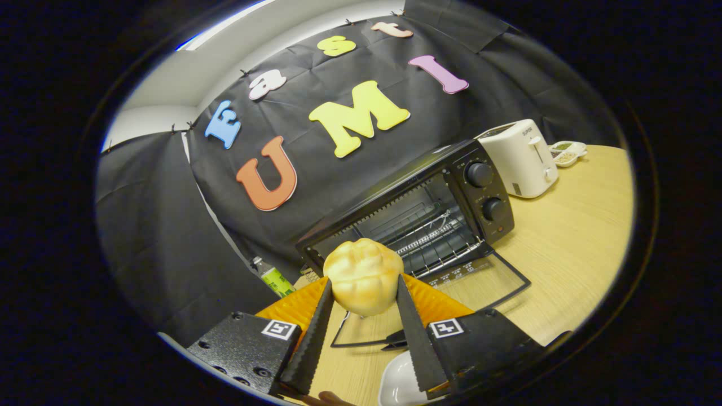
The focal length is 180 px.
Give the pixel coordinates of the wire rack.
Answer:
[434, 239]

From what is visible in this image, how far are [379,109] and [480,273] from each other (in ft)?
2.303

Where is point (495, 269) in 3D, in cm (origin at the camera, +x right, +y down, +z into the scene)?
(18.5, 9.6, 20.2)

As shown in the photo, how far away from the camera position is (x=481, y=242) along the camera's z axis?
0.231 m

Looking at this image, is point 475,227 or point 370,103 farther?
point 370,103

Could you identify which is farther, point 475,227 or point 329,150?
point 329,150

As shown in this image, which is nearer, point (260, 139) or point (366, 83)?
point (366, 83)

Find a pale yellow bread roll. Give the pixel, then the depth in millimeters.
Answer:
[362,277], 124 millimeters

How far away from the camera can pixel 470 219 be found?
0.232 meters

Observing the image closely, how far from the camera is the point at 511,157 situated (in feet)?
0.809

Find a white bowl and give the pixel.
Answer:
(401,383)

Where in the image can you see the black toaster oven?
[445, 194]

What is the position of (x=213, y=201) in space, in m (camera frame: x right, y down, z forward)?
(-0.783, -0.052, 0.712)

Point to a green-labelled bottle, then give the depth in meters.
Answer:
[273, 277], 0.431 meters

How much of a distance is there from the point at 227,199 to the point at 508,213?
3.380 feet

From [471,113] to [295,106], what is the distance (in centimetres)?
76.5

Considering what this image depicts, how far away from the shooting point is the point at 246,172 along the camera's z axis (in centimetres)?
72.4

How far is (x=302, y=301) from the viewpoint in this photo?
0.328ft

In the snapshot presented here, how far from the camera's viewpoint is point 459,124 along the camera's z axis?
575 millimetres

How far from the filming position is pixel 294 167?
2.264 feet

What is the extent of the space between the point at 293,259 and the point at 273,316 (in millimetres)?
750

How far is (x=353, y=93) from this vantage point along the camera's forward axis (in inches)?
25.14

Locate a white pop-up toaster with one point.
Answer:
(522, 158)
